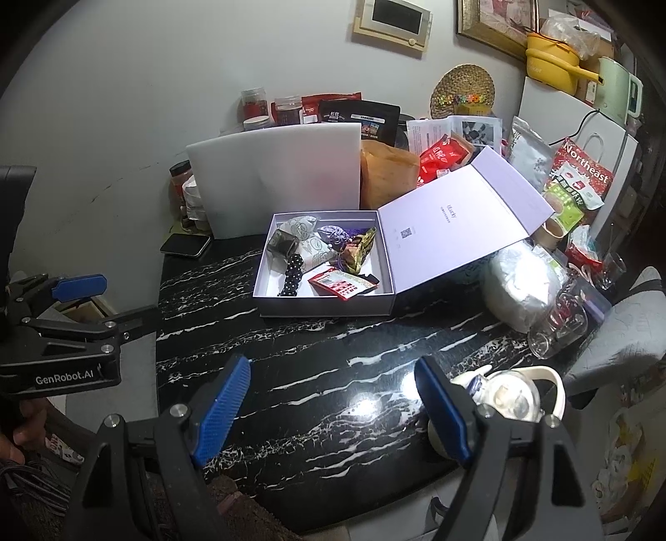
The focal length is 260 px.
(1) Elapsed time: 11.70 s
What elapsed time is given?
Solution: 11.70 s
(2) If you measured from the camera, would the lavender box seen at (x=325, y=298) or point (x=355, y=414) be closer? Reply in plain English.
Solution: Point (x=355, y=414) is in front.
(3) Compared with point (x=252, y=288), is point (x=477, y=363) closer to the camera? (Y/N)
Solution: Y.
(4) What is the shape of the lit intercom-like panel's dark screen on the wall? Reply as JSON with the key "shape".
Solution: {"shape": "rectangle"}
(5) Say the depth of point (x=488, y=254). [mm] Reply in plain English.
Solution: I'd estimate 306 mm.
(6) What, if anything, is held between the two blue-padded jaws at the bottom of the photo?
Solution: The jaws are open and hold nothing.
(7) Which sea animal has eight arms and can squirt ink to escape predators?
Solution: The octopus has eight arms and can squirt ink.
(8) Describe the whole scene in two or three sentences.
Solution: A black table with white marble-like veins holds an open pale purple box filled with small wrapped items. Behind and beside it are packets, jars, bags and glassware crowded together near a white wall. Dark robot grippers with blue pads reach in from the left and the bottom of the view.
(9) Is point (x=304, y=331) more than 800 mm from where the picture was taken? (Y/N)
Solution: N.
